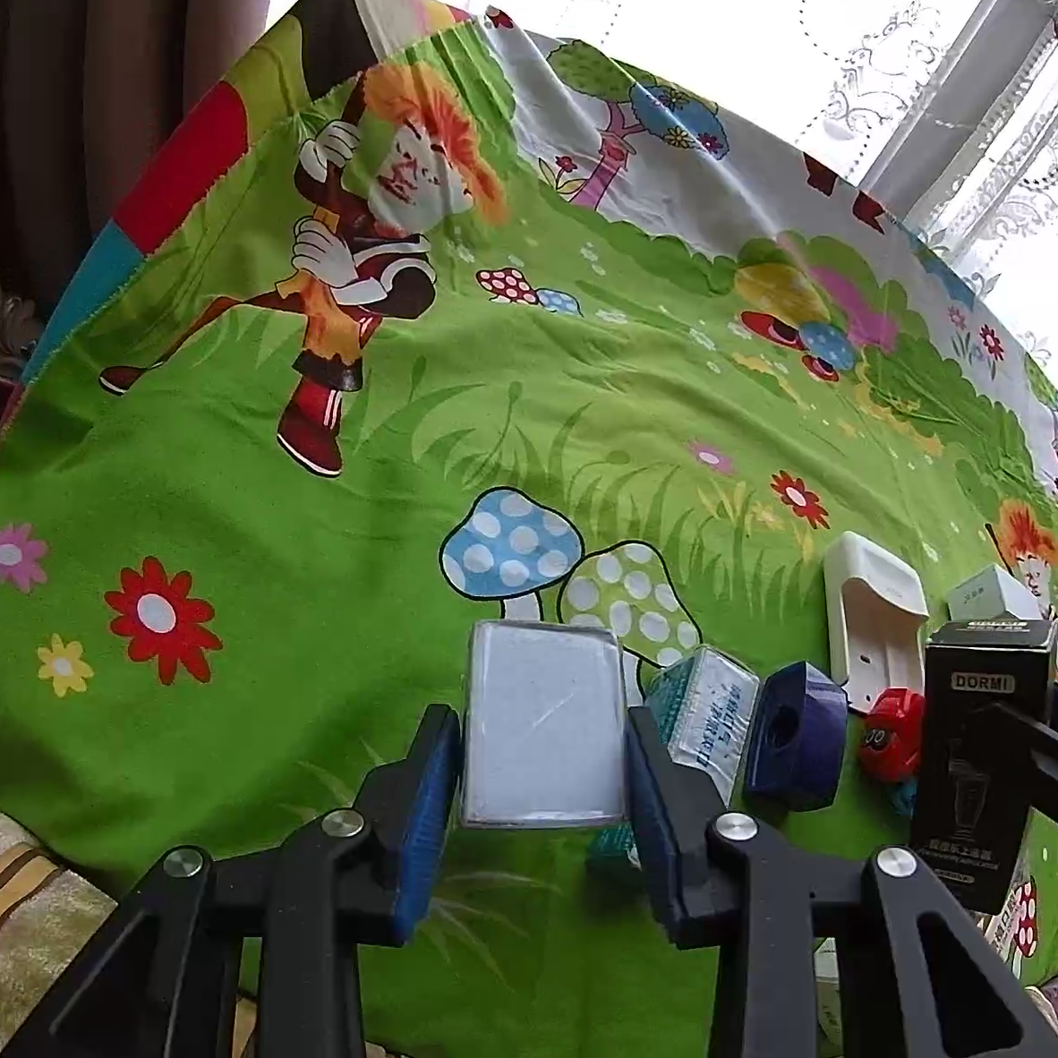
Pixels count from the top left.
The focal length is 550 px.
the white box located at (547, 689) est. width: 33 mm
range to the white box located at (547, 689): 113 mm
